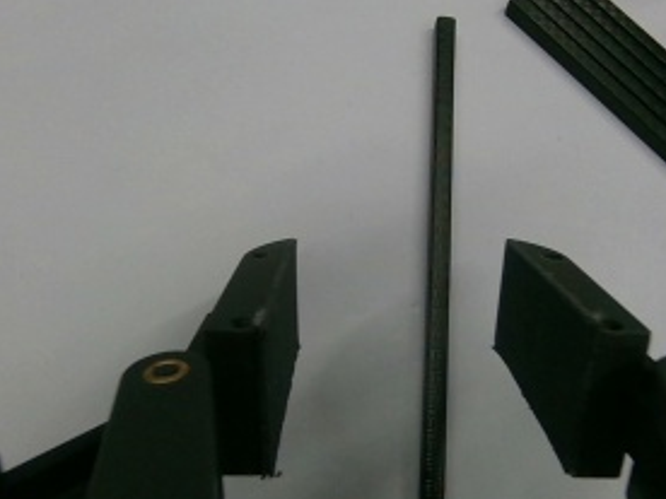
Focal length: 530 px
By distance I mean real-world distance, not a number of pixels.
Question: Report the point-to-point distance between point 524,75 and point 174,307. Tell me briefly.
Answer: Just about 4.9 inches.

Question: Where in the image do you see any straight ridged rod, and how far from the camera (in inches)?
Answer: 437,271, 5.2 inches

